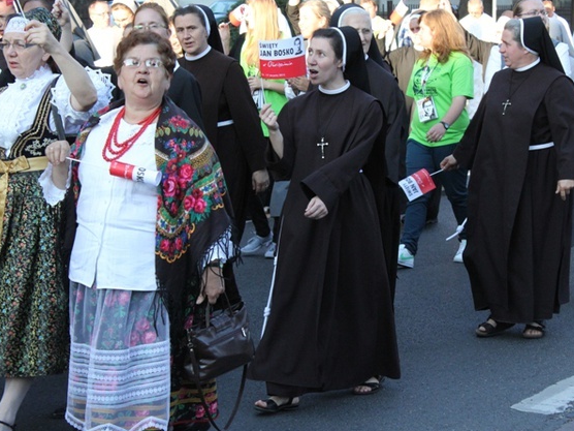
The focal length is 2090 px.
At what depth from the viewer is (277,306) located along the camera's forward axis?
10.6 metres

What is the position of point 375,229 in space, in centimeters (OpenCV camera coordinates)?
(46, 8, 1092)

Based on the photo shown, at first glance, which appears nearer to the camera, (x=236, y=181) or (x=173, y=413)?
(x=173, y=413)

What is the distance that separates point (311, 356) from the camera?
10.5 meters

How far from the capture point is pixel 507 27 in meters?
13.0

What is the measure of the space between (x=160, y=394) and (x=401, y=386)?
319cm

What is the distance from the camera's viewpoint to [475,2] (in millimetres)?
31260

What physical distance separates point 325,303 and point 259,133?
340cm

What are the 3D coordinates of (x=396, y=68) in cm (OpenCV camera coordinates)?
(104, -138, 1975)

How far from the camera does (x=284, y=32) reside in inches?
695

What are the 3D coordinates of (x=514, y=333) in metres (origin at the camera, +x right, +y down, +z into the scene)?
(1.47, 0.76, 13.52)

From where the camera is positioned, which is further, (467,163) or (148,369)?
(467,163)

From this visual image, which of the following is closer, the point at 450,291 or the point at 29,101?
the point at 29,101

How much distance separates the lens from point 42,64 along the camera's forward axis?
9.88 meters

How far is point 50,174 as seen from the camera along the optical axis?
9.28 meters

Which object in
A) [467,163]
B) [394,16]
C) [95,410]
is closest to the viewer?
[95,410]

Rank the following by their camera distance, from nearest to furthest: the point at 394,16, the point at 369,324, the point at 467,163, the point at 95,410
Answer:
1. the point at 95,410
2. the point at 369,324
3. the point at 467,163
4. the point at 394,16

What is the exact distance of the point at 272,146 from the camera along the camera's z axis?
1079 cm

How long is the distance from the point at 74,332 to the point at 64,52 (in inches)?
49.7

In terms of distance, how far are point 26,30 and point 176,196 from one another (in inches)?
50.0

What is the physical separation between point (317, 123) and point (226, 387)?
5.43 feet

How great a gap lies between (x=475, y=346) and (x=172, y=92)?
8.93ft

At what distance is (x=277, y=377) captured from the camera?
10536mm
